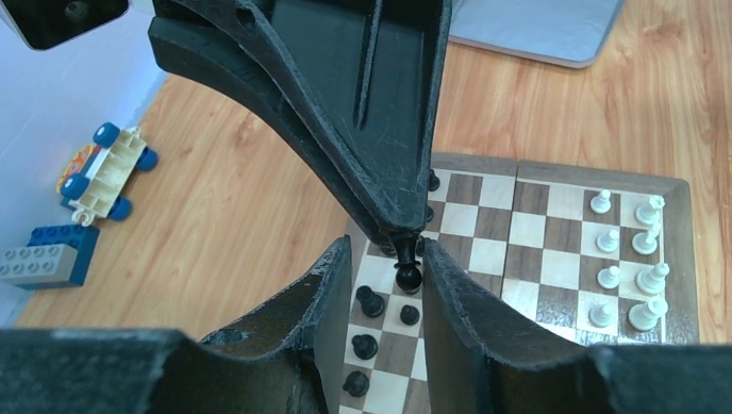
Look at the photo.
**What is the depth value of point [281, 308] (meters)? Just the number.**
0.091

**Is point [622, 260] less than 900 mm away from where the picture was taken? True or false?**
True

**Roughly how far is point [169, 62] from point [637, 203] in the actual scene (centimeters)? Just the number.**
36.7

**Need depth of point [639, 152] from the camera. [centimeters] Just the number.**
42.3

